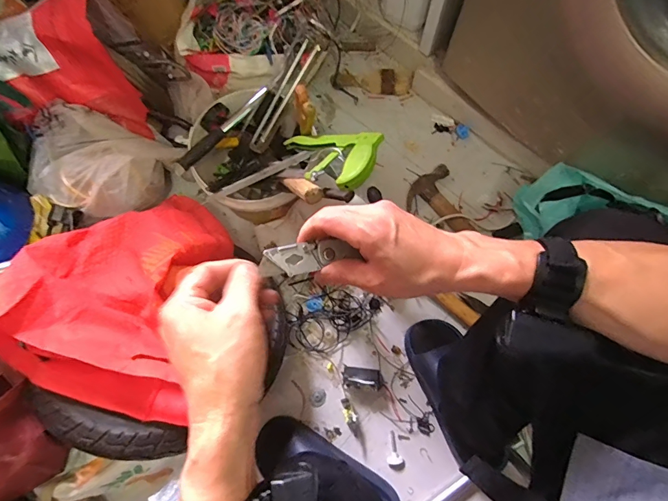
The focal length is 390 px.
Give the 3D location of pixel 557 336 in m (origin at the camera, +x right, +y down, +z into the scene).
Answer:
(0.180, 0.069, 0.312)

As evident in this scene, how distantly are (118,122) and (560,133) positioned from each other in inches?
32.22

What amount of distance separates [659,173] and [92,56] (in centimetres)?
93.2

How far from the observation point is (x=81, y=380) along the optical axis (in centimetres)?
52.7

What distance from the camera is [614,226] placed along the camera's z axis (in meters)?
0.383

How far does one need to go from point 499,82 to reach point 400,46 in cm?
28.4

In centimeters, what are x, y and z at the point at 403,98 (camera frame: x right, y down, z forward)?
(16.0, -34.9, 89.2)

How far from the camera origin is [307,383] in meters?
0.746

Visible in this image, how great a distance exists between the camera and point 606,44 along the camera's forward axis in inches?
19.77

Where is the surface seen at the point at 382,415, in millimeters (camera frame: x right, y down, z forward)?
(92, 311, 729)

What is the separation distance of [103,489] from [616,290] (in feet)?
2.487

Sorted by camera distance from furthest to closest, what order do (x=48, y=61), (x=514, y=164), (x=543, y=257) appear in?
(x=514, y=164) → (x=48, y=61) → (x=543, y=257)

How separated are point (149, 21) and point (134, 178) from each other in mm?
305

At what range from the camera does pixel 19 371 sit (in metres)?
0.523

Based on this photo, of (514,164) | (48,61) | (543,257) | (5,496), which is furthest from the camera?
(514,164)

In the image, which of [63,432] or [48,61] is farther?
[48,61]

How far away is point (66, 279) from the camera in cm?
55.0

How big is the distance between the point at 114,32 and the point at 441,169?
0.690 m

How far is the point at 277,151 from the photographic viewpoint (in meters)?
0.816

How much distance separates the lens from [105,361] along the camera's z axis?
489mm

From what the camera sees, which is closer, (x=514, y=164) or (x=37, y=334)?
(x=37, y=334)

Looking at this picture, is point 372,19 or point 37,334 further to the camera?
point 372,19

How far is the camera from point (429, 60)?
847mm
